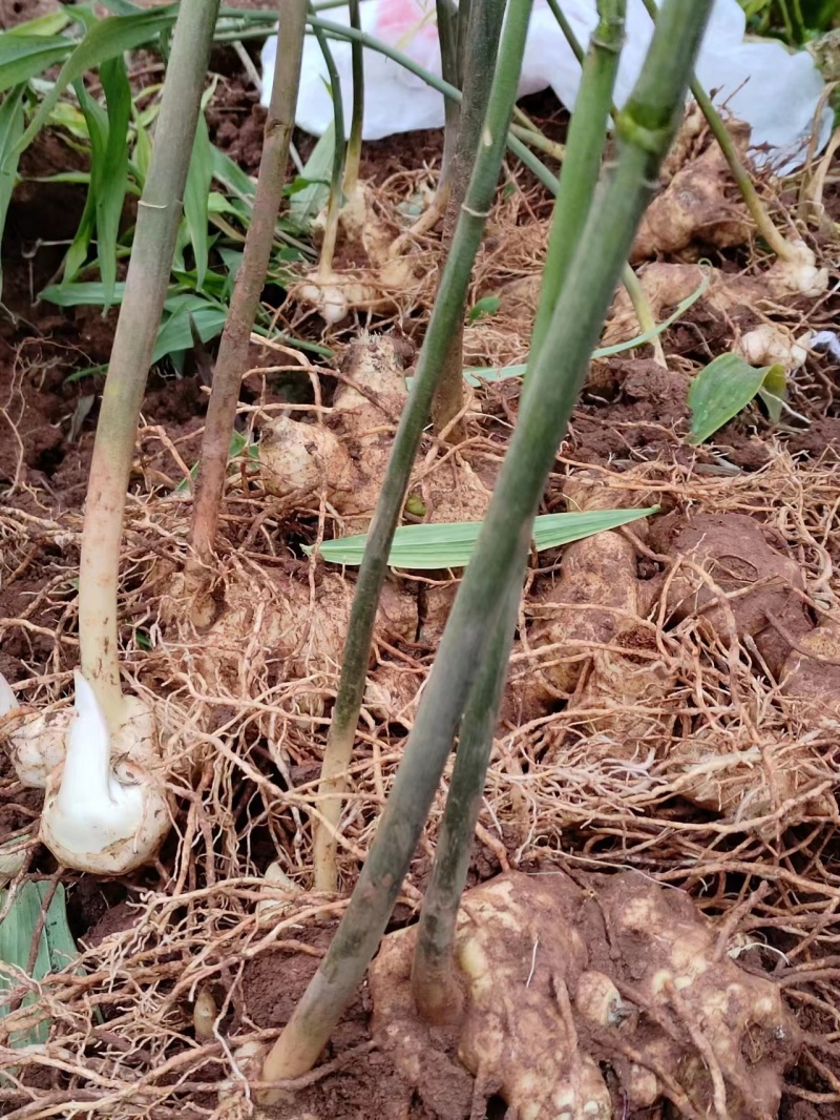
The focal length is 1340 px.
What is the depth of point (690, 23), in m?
0.284
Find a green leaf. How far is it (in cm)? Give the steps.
Pixel: (465, 539)
Opposite edges: (307, 553), (656, 509)
Apparent size = √((656 - 307)² + (553 - 509)²) = 352 px
Real size ≈ 14.3 cm
Depth = focal length × real size / apparent size = 1340 × 14.3 / 352 = 54.4 cm
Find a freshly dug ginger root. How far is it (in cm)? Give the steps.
Pixel: (363, 447)
Opposite edges: (267, 420), (488, 498)
Apparent size = √((488 - 267)² + (498 - 420)²) = 234 px
Real size ≈ 10.1 cm
Depth = focal length × real size / apparent size = 1340 × 10.1 / 234 = 57.8 cm
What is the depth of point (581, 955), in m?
0.421
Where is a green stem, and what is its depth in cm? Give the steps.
Pixel: (462, 829)
Opposite edges: (424, 1017), (525, 554)
Apparent size = √((525 - 424)² + (1017 - 554)²) = 474 px
Real size ≈ 13.1 cm
Depth = focal length × real size / apparent size = 1340 × 13.1 / 474 = 37.0 cm
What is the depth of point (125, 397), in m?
0.485
